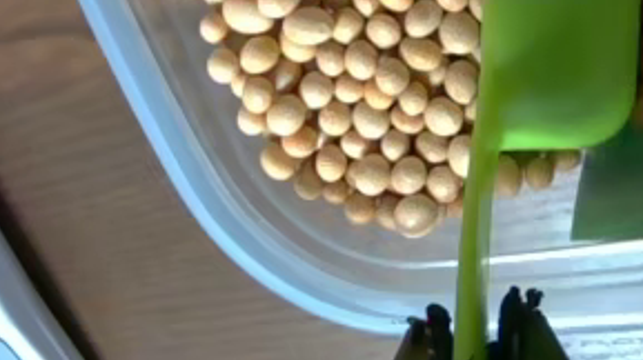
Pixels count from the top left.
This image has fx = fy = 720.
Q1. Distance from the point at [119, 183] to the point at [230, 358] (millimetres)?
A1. Around 73 millimetres, point to point.

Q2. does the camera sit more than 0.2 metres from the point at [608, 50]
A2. No.

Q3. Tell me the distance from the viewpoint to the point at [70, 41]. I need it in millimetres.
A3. Depth: 230 millimetres.

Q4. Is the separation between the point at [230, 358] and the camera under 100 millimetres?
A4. No.

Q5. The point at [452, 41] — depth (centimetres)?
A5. Its depth is about 11.7 centimetres.

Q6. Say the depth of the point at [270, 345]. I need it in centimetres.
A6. It's roughly 25.8 centimetres from the lens.

